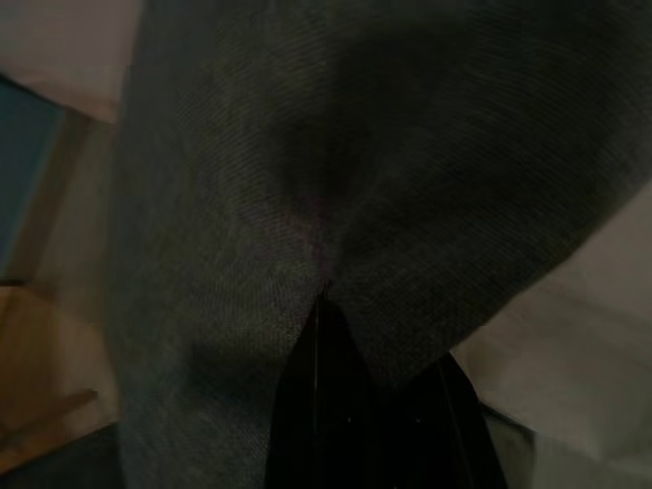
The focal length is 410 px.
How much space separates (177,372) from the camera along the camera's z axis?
0.116 m

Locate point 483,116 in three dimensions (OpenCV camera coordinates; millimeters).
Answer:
(29, -23, 76)

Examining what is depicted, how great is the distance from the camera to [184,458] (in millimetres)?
108

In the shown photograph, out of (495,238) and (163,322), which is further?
(163,322)

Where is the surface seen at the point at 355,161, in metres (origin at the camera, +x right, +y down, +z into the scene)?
(0.006, -0.018, 0.094)

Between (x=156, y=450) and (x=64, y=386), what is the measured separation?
37.52 inches

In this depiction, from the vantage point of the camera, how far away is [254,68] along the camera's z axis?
10.7cm

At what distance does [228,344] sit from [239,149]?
0.170 ft

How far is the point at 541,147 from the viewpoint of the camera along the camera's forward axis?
7.1 centimetres

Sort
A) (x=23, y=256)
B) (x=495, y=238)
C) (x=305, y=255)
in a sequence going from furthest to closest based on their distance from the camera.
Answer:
(x=23, y=256) > (x=305, y=255) > (x=495, y=238)

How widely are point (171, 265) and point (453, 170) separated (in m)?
0.090

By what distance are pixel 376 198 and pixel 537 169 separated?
31mm

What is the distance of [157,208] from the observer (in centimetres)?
13.9

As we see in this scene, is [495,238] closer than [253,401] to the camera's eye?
Yes

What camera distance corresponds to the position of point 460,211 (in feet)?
0.246

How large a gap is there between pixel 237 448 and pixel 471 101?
96mm

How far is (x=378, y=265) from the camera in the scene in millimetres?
81

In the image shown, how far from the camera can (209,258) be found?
0.380ft

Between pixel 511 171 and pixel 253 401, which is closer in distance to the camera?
pixel 511 171

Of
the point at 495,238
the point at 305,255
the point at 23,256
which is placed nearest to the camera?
the point at 495,238

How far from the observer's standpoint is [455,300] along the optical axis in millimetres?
72

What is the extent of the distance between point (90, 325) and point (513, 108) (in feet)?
3.199

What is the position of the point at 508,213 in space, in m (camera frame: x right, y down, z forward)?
(0.032, -0.004, 0.071)
